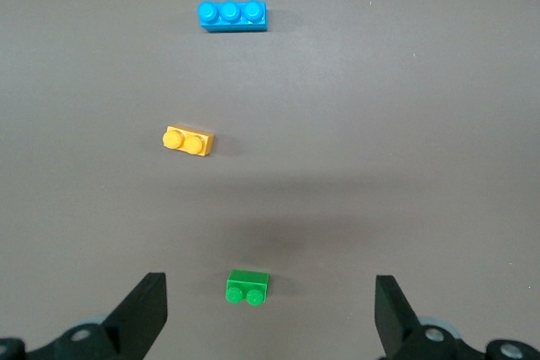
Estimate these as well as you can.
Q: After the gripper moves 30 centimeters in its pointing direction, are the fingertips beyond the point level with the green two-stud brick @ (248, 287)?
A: no
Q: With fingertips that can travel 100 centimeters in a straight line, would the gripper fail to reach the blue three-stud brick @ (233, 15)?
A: no
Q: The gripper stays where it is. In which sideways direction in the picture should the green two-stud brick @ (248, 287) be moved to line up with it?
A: right
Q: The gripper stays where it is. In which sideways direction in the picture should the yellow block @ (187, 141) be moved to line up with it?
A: right
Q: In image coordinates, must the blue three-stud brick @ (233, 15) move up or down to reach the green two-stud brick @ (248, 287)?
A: down
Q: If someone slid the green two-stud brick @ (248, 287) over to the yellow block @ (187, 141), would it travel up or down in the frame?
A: up
